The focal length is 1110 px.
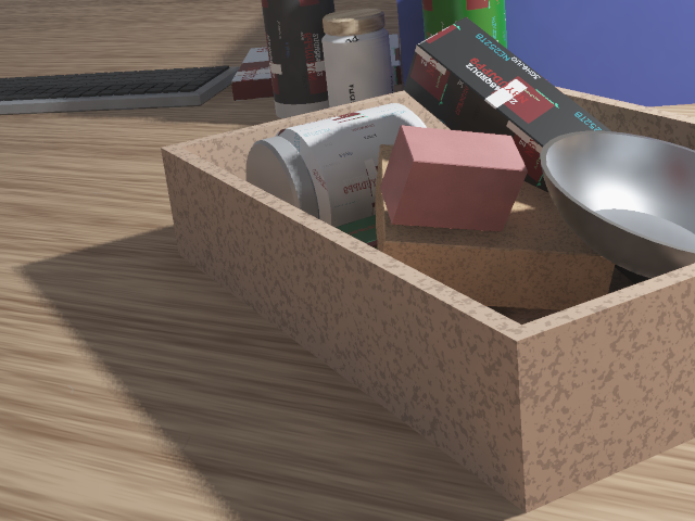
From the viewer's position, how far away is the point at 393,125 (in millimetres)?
696

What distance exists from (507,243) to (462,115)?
103 millimetres

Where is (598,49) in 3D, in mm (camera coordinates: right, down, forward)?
(217, -183, 962)

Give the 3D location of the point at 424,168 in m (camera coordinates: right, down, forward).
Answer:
(0.037, -0.045, 0.543)

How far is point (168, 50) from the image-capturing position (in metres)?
1.50

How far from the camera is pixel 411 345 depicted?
1.590ft

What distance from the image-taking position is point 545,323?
420mm

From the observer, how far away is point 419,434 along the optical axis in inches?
19.68

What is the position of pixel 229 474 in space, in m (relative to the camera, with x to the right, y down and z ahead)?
(-0.051, 0.093, 0.485)

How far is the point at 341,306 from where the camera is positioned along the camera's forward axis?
539 millimetres

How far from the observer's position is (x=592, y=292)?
58.3 cm

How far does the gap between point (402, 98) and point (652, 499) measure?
42.2cm

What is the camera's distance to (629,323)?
1.427ft

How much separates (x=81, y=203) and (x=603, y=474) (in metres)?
0.55

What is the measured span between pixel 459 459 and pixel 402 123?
0.930 feet

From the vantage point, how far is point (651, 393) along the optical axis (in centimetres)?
45.2
